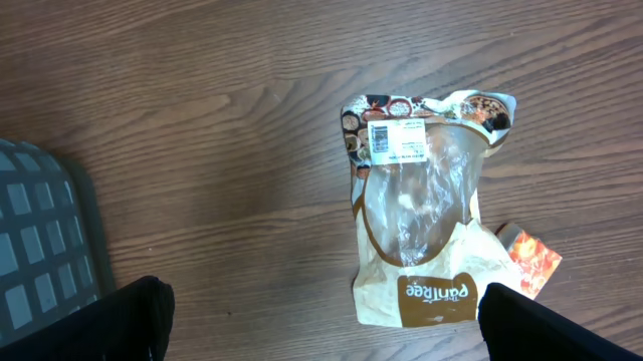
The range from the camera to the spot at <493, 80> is 31.1 centimeters.
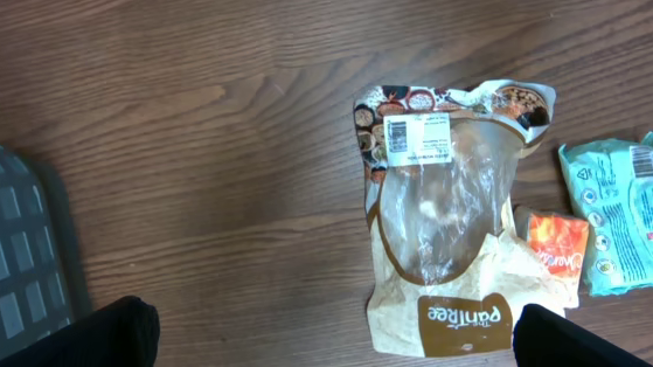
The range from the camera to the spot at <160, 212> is 33.0 centimeters.
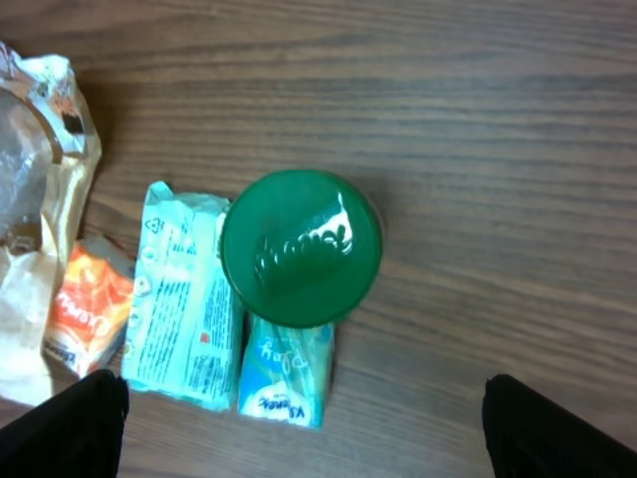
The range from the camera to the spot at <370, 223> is 16.7 centimeters.
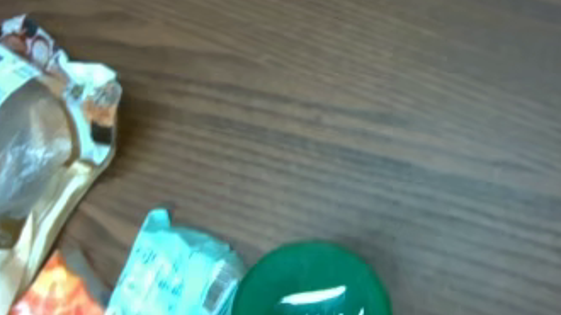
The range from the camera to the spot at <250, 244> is 31.3 centimeters.
